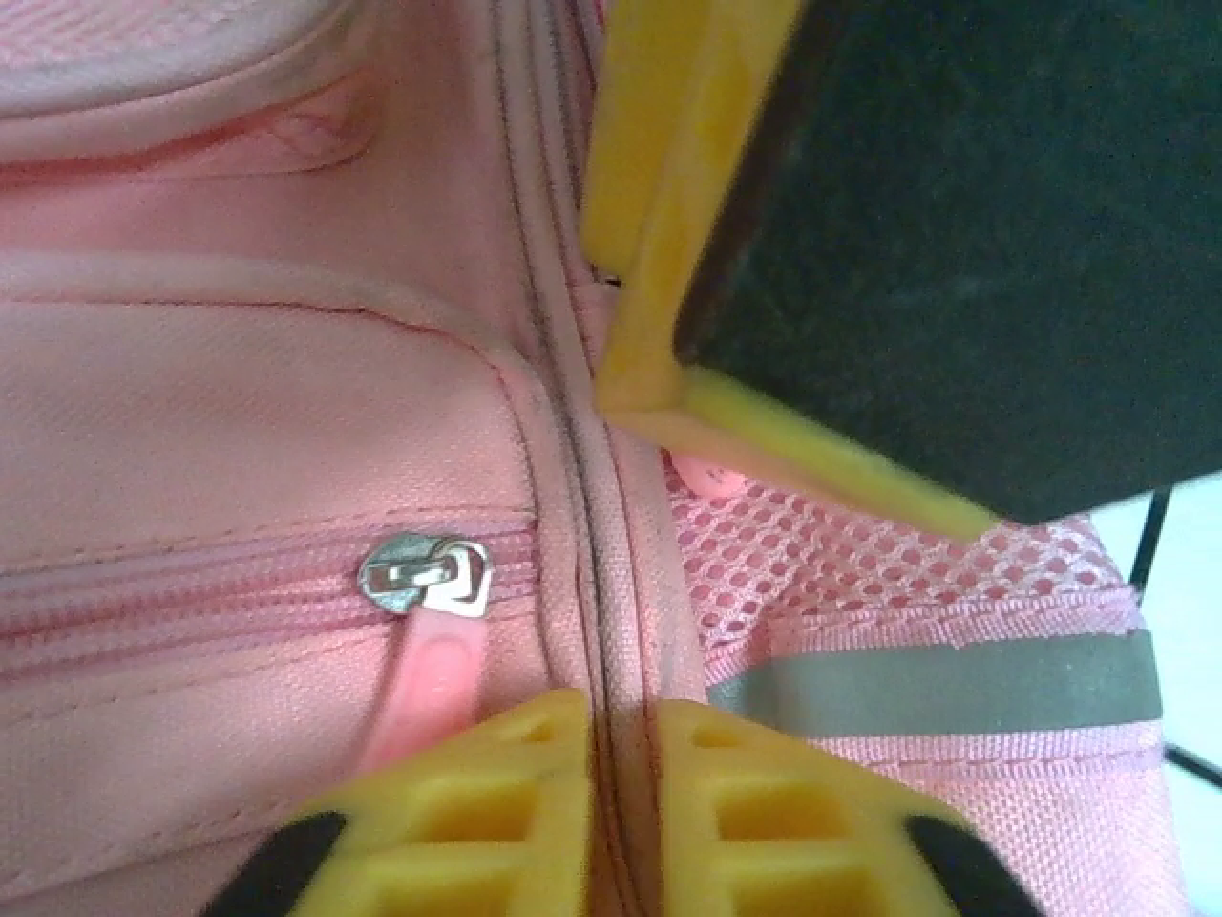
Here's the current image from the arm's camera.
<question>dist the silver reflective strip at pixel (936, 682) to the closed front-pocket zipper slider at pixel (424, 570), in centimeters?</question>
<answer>approximately 6.7 cm</answer>
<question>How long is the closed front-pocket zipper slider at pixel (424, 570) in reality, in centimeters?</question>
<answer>approximately 1.6 cm</answer>
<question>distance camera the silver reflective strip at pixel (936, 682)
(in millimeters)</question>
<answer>approximately 97 mm</answer>
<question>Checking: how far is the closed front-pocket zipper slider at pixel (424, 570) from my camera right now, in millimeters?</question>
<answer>approximately 91 mm</answer>
